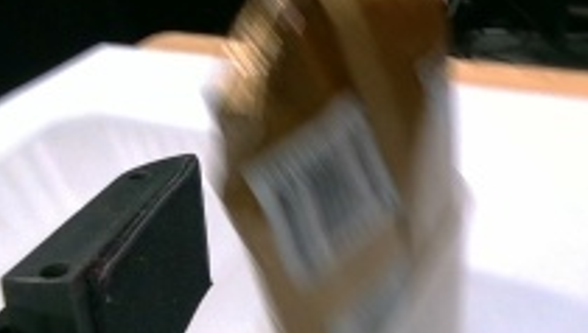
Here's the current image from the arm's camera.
[request] distance camera pixel (15, 225)
A: 459 mm
B: 317 mm
[reply] B
[request] distance camera pixel (368, 144)
A: 155 mm
B: 262 mm
C: 91 mm
D: 442 mm
[reply] A
[request] distance camera pixel (452, 292)
A: 120 mm
B: 771 mm
C: 414 mm
D: 223 mm
[reply] D
[request] distance camera pixel (96, 6)
A: 1380 mm
B: 722 mm
C: 197 mm
D: 377 mm
[reply] A
